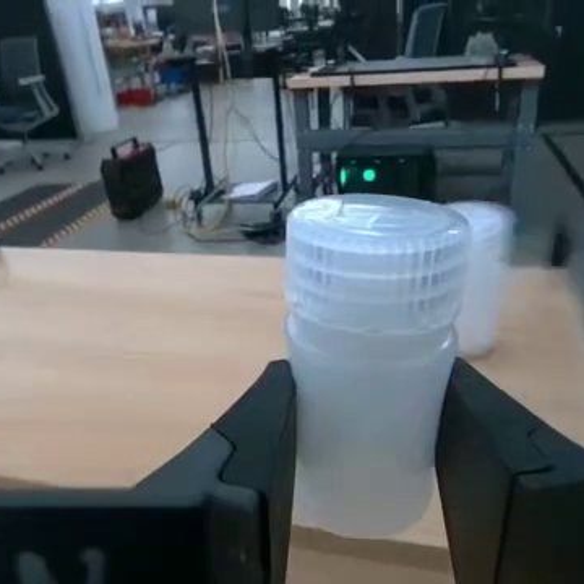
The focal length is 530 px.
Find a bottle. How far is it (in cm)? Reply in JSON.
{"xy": [377, 249], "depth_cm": 8.0}
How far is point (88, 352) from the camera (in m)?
0.285
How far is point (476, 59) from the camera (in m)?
2.641
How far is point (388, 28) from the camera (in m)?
2.889
